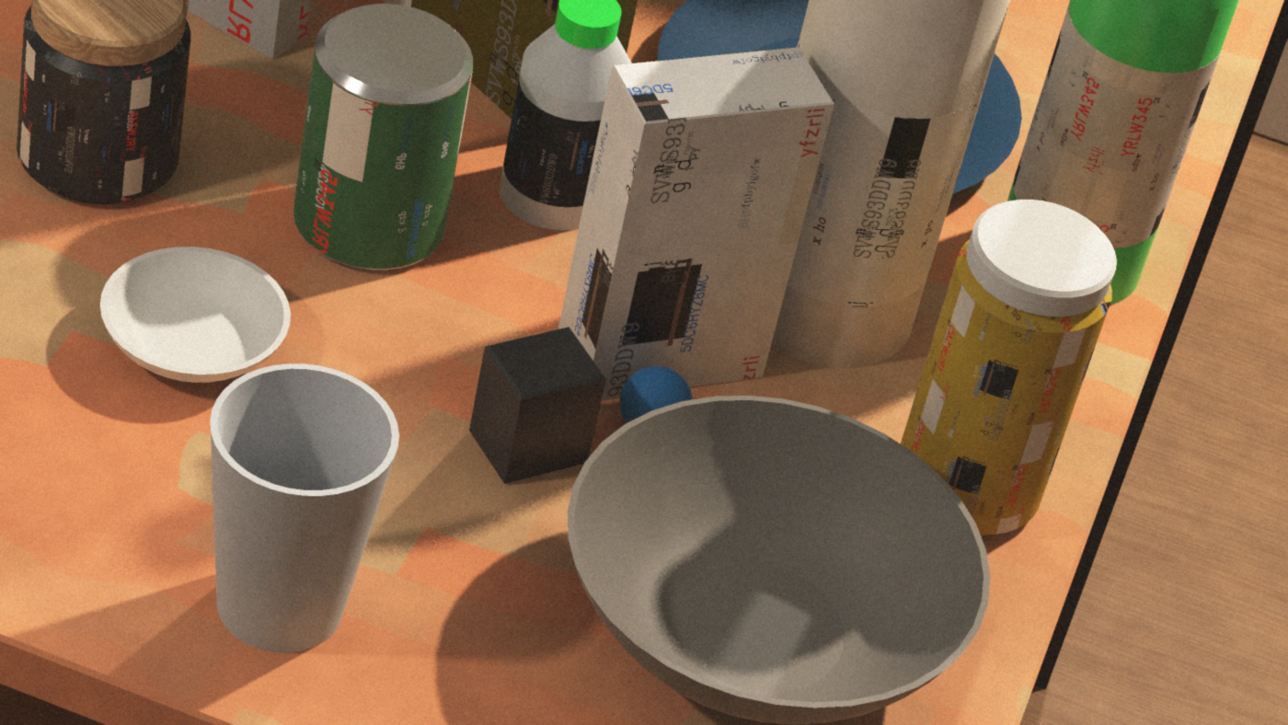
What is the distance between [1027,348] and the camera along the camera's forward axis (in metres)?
1.476

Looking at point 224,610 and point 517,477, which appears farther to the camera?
point 517,477

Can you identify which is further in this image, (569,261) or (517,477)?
(569,261)

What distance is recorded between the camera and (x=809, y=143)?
1.516m

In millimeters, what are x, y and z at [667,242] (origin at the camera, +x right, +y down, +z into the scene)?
(11, -54, 1527)

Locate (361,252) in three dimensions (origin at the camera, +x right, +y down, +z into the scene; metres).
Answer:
(-0.135, -0.052, 1.612)

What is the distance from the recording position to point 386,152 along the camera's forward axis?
157.1 cm

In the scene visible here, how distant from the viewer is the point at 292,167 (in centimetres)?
167.1

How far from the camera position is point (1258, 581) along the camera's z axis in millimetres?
2536

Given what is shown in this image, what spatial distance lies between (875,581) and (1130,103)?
0.894ft

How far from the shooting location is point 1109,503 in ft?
7.520

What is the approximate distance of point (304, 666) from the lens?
4.701 feet

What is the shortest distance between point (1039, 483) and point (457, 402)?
10.62 inches

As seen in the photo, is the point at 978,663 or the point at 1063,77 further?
the point at 1063,77

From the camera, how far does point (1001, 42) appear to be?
1.850m

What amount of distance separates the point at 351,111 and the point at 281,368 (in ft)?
0.629

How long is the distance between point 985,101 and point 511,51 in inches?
10.23
